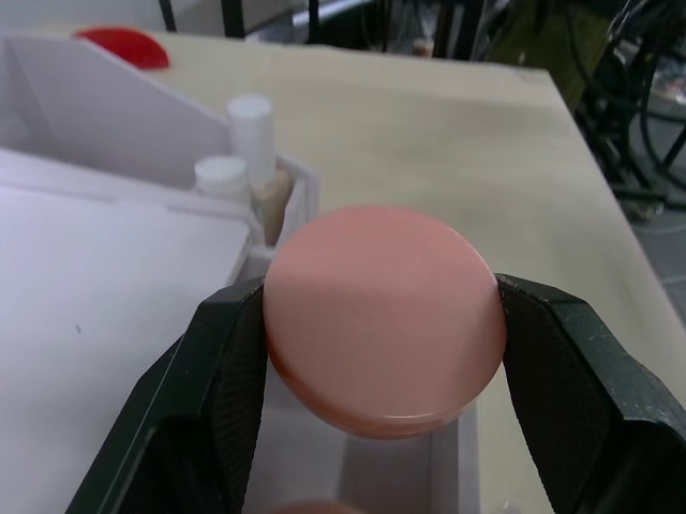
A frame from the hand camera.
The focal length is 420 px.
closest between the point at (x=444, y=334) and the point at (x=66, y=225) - the point at (x=444, y=334)
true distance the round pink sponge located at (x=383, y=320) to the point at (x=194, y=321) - 3.8 centimetres
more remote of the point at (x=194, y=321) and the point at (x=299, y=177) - the point at (x=299, y=177)
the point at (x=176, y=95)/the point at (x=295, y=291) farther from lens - the point at (x=176, y=95)
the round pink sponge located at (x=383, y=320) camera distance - 8.9 centimetres
